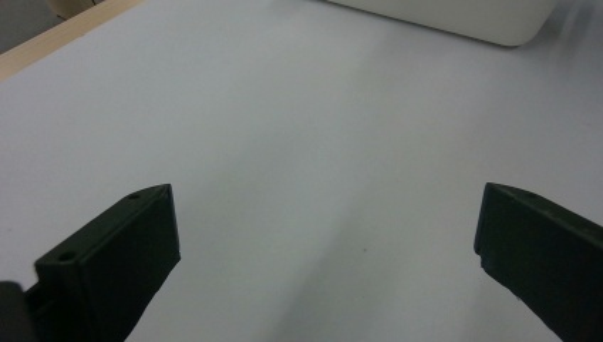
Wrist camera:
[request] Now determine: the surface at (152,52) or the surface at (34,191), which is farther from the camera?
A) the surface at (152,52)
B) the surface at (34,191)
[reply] A) the surface at (152,52)
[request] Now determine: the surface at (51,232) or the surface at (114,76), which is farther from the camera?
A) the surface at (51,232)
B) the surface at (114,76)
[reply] B) the surface at (114,76)
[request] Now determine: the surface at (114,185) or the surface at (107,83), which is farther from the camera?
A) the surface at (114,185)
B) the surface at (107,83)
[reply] B) the surface at (107,83)
